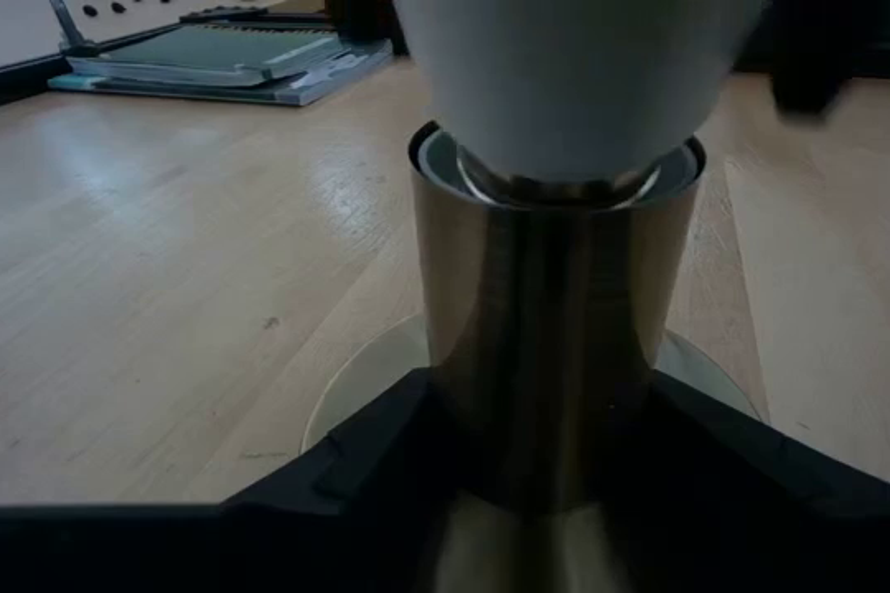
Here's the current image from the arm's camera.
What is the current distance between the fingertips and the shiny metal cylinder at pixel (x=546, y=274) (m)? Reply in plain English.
Measured from the fingertips, the shiny metal cylinder is 0.048 m away.
